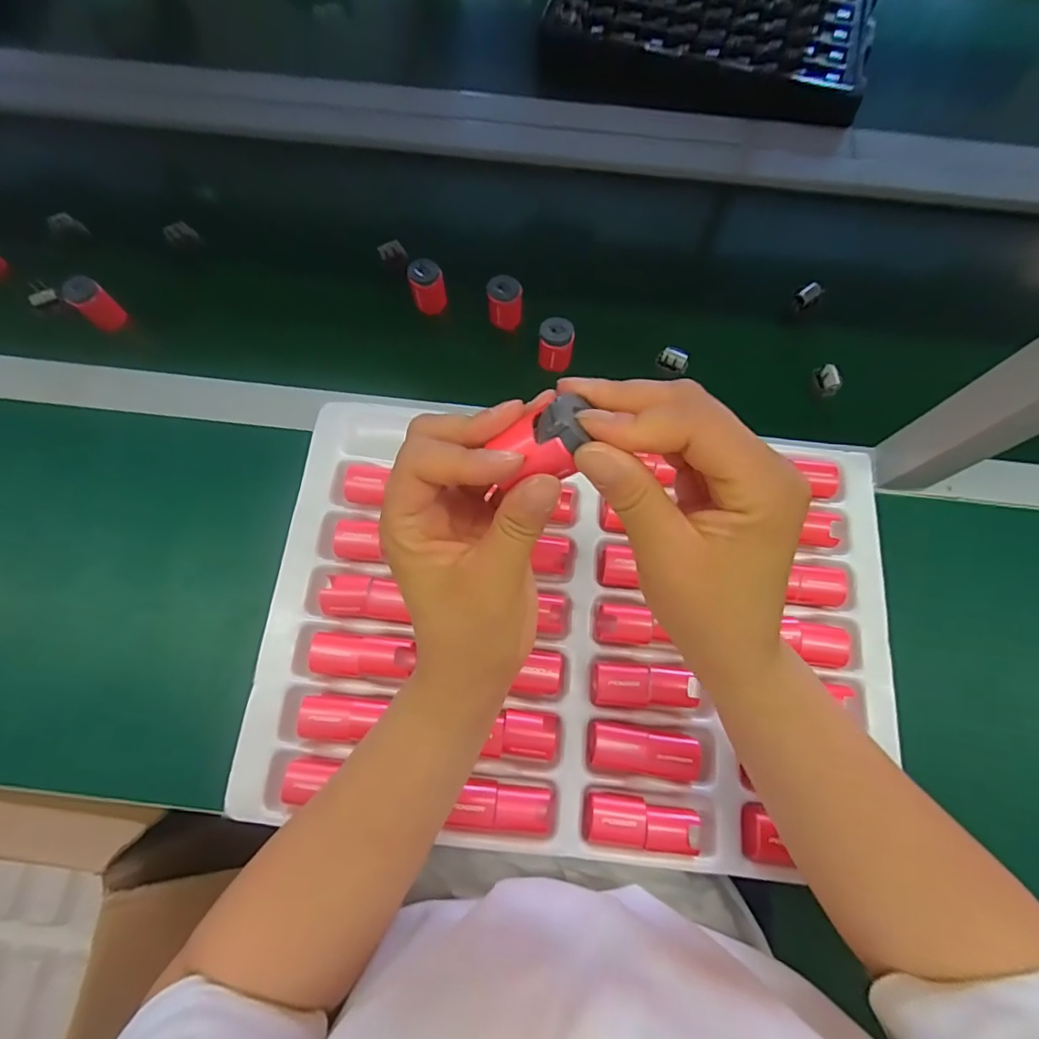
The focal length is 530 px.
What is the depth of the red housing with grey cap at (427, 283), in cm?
49.6
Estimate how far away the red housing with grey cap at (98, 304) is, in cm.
47.9
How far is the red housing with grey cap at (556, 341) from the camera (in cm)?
47.0
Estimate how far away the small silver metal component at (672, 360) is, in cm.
47.8
